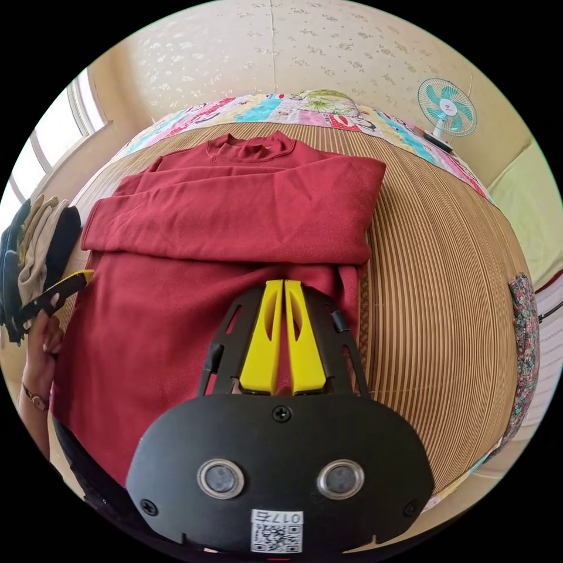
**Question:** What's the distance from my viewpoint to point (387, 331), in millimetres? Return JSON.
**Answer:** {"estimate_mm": 149}

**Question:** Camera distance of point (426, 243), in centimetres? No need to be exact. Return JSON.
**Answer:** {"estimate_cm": 19}

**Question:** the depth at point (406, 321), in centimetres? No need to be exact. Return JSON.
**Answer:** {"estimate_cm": 16}

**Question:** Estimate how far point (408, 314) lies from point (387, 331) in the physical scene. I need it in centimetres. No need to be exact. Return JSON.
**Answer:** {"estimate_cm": 4}

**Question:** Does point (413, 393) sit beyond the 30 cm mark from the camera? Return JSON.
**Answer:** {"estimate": false}

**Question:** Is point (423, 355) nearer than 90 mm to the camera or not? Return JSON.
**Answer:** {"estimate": false}

